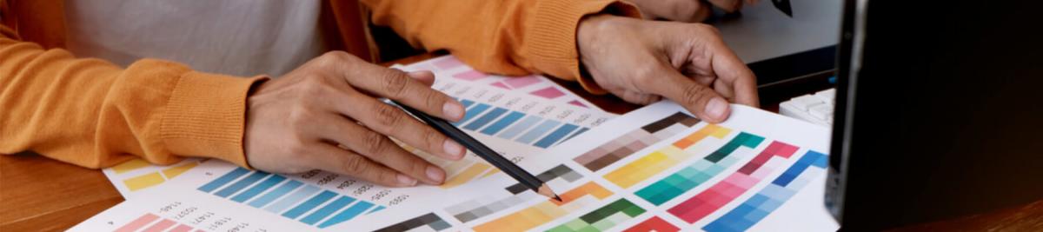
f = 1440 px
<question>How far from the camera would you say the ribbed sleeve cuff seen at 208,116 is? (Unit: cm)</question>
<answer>118cm</answer>
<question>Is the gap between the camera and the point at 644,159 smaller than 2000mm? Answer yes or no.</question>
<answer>Yes</answer>
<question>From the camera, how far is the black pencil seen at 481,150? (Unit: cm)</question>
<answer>110cm</answer>
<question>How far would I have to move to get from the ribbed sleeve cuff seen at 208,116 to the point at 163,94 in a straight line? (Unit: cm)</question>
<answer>5cm</answer>
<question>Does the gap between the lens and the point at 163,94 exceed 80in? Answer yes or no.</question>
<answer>No</answer>
